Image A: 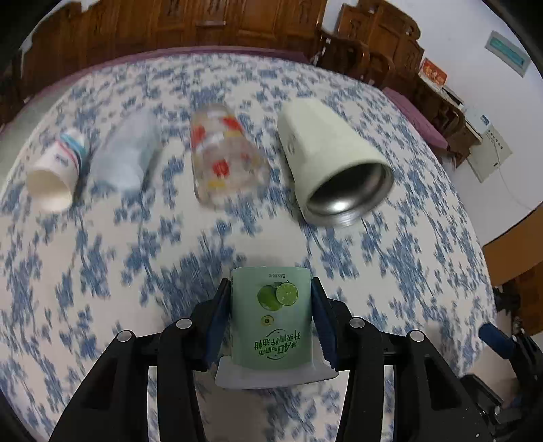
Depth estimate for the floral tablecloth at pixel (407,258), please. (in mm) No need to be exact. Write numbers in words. Two hundred seventeen millimetres
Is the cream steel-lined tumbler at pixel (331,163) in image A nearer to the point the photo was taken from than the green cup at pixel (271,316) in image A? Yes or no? No
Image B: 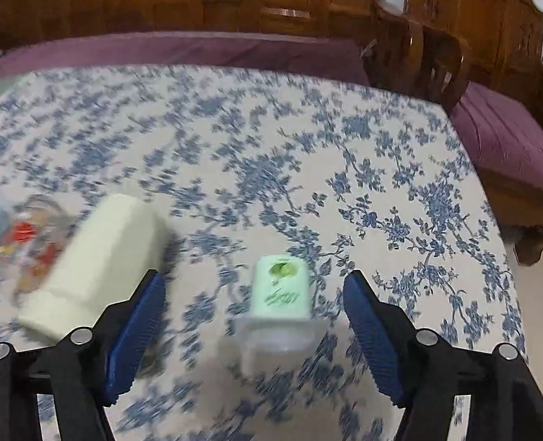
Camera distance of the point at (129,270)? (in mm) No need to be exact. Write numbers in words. One hundred ninety-five millimetres
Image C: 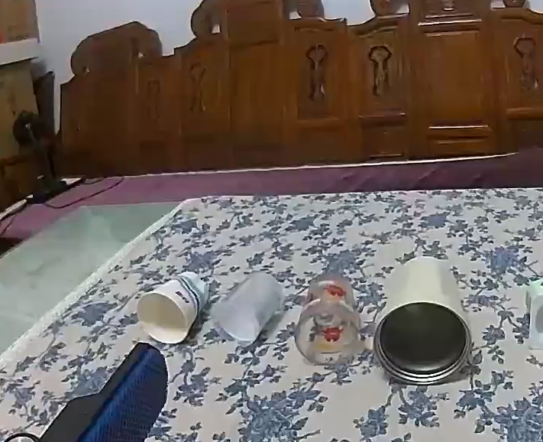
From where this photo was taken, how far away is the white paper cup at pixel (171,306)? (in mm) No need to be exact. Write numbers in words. Five hundred forty-five millimetres
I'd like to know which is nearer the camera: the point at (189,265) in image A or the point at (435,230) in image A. The point at (189,265) in image A
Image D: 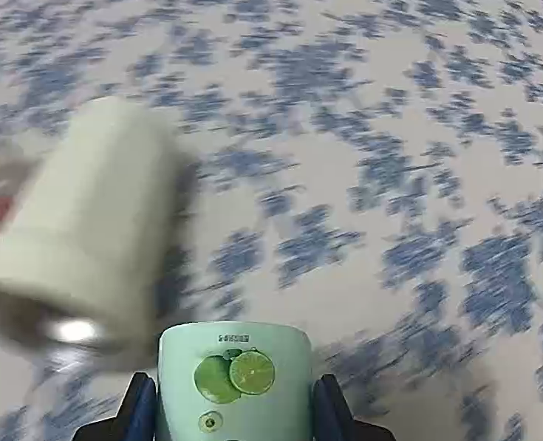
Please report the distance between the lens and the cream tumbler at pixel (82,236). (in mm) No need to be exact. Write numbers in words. One hundred seventy-four millimetres
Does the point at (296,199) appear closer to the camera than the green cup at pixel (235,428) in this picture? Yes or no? No
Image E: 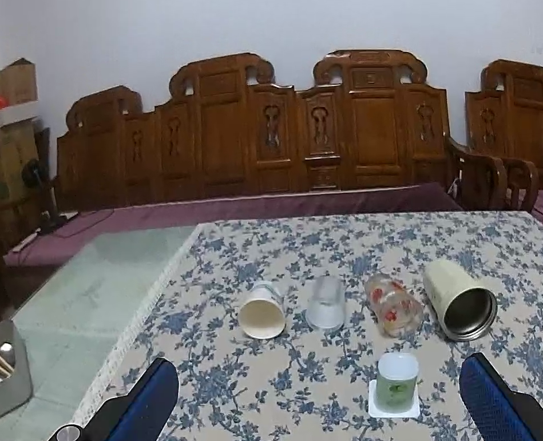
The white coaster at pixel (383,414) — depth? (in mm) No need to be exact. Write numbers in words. Three hundred fifty-five millimetres
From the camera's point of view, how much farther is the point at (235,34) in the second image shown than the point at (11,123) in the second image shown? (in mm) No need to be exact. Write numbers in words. Five hundred eighty-two millimetres
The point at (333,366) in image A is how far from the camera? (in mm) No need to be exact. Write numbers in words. Sixty-five millimetres
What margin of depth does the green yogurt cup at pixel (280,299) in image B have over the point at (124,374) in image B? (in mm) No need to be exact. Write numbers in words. One hundred thirty-four millimetres
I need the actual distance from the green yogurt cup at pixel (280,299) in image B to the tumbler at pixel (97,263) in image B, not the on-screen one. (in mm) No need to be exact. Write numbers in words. One hundred twenty-seven millimetres
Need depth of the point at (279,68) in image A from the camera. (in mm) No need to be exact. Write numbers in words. Four hundred two millimetres
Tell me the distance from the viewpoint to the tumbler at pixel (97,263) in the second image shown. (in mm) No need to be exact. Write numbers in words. One hundred seventy-nine millimetres
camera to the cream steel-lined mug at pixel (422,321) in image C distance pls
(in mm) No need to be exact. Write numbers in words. Four hundred thirty-five millimetres
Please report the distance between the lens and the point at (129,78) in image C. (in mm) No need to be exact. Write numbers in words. One thousand nine hundred eleven millimetres
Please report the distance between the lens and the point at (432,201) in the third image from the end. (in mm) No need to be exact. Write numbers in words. Eight hundred twenty-three millimetres
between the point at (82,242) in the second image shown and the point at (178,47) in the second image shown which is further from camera The point at (178,47) in the second image shown
